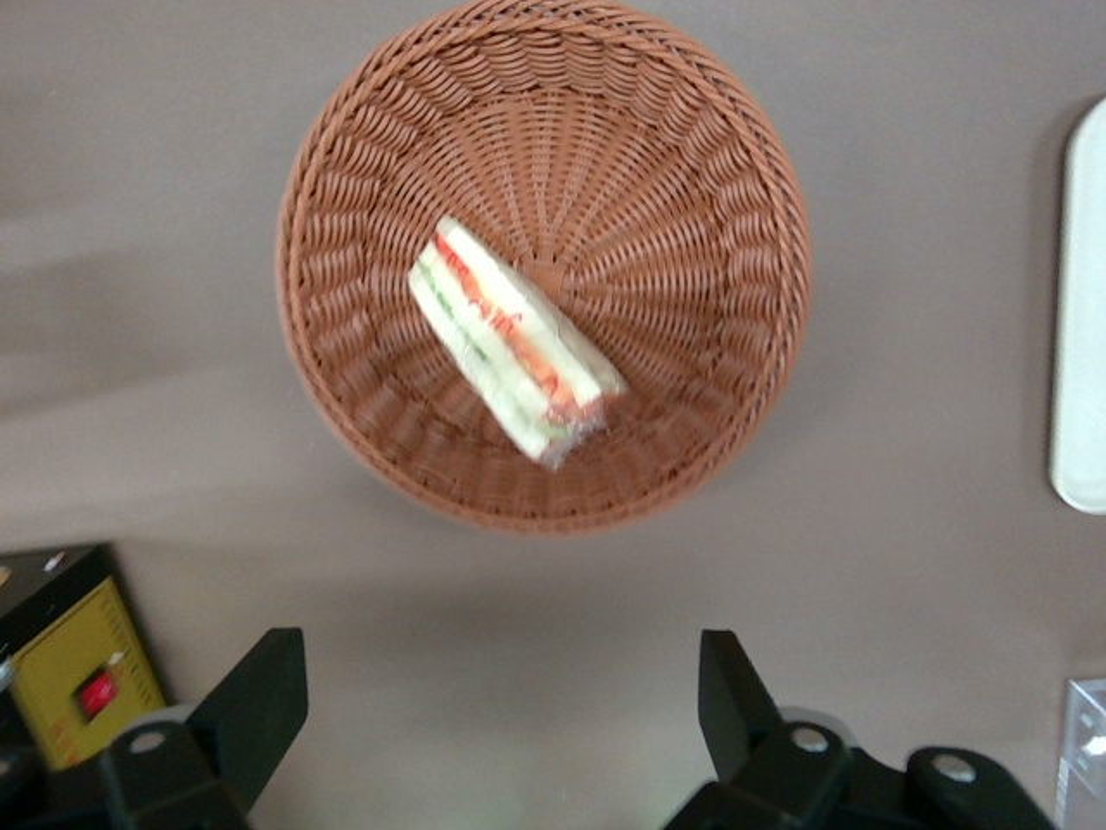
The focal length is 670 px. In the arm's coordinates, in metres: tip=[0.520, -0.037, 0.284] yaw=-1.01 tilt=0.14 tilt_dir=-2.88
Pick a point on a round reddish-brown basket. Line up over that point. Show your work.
Round reddish-brown basket: at (578, 130)
Spot straight below the gripper: (542, 436)
Error right in the image ≈ 0.017 m
Error up in the image ≈ 0.145 m
Image right, in the arm's axes = (cos(yaw), sin(yaw)) = (cos(-1.01), sin(-1.01)) = (0.532, -0.847)
Image up, in the arm's axes = (-sin(yaw), cos(yaw)) = (0.847, 0.532)
Move = error right × image right + error up × image up = 0.017 × (0.532, -0.847) + 0.145 × (0.847, 0.532) = (0.132, 0.063) m
Goal = tip + move = (0.520, -0.037) + (0.132, 0.063) = (0.652, 0.026) m
Length of the move = √(0.132² + 0.063²) = 0.146 m
Lined up to begin with (within 0.02 m)? 0.146 ≥ 0.02, so no
